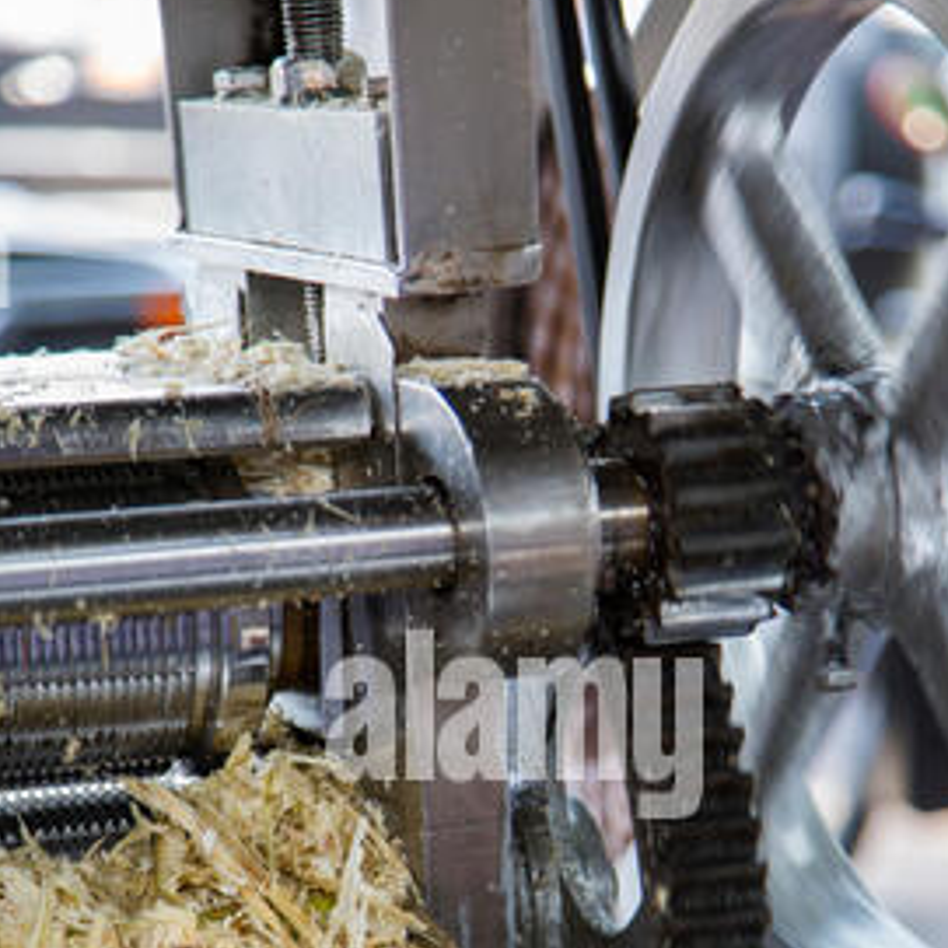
Does a 3 inches opening suffice to grasp the metal wheel spoke at column 788, row 264 across its width? Answer yes or no. Answer: Yes
Estimate depth: the metal wheel spoke at column 788, row 264. Answer: 47.8 inches
What's the camera depth reading for the metal gear at column 722, row 508? Answer: 40.5 inches
